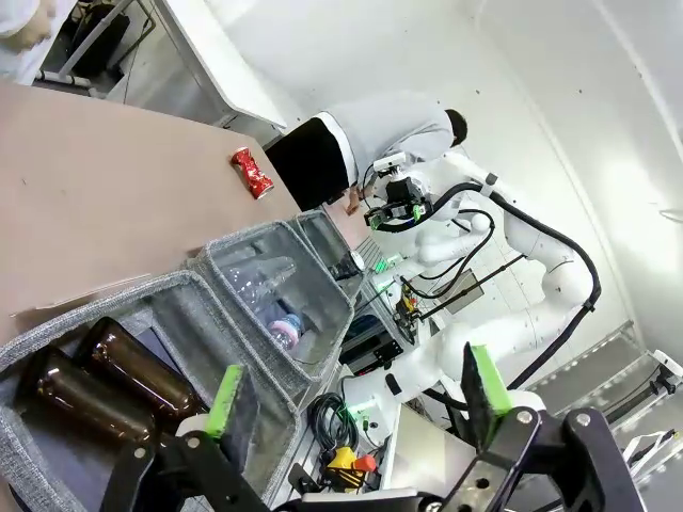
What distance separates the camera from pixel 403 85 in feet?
9.516

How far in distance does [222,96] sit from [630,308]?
357.5 cm

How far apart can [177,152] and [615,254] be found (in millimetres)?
3290

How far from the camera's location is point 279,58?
2560 millimetres

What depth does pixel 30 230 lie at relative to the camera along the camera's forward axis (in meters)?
0.301

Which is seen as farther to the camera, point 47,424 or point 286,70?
point 286,70

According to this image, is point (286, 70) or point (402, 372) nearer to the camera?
point (402, 372)

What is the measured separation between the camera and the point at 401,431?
3.390 feet

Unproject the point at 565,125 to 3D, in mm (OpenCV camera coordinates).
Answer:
(1639, -1003, 2386)

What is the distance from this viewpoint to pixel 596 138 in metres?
2.114

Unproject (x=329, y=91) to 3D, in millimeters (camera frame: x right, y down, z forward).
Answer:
(-106, -1479, 3129)

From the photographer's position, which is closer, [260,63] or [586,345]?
[260,63]

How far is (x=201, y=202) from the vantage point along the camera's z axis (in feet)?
2.160

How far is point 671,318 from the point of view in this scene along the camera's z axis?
2.192 meters

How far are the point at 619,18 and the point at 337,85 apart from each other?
91.45 inches

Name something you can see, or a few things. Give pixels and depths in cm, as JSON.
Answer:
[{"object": "Bottle bin", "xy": [181, 317], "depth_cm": 41.0}]

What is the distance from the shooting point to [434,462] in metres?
1.026

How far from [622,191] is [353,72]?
2.299 m
